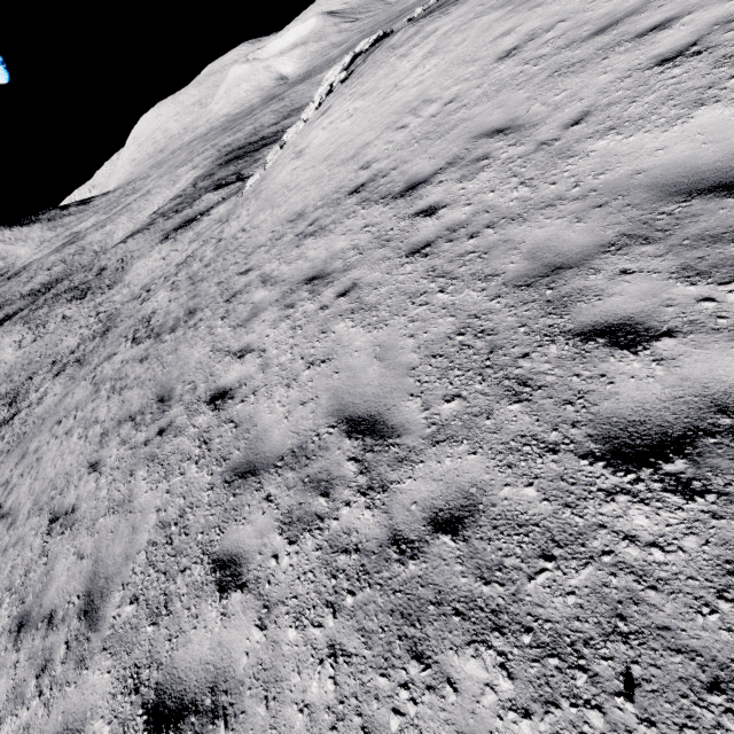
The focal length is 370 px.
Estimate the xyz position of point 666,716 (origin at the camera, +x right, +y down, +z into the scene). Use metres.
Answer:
(1.34, 1.56, 1.64)

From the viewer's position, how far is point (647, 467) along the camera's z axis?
2289 millimetres

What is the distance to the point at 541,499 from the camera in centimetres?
248

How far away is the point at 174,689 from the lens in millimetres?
3070

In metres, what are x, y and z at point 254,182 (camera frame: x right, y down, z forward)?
(-6.93, -11.29, 22.52)

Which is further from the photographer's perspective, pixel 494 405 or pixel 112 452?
pixel 112 452

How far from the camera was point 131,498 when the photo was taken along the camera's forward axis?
569 centimetres

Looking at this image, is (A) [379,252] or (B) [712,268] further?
(A) [379,252]

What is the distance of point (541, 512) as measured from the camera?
2432 mm

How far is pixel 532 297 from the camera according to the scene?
372cm

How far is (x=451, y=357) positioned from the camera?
378cm

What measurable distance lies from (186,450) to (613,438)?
553 centimetres

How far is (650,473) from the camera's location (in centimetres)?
226

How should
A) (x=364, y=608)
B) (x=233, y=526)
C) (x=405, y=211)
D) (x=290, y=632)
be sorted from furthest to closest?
(x=405, y=211) → (x=233, y=526) → (x=290, y=632) → (x=364, y=608)

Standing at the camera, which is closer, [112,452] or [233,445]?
[233,445]

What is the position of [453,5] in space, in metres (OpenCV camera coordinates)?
(2.77, -11.58, 11.75)

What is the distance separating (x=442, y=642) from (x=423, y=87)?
1179cm

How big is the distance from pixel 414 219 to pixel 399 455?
4.48m

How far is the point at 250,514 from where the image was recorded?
3939 millimetres

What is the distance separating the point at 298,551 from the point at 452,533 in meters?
1.46

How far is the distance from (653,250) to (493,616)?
11.0ft

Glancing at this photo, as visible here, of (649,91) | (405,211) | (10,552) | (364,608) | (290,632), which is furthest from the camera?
(10,552)

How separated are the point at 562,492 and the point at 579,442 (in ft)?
1.30
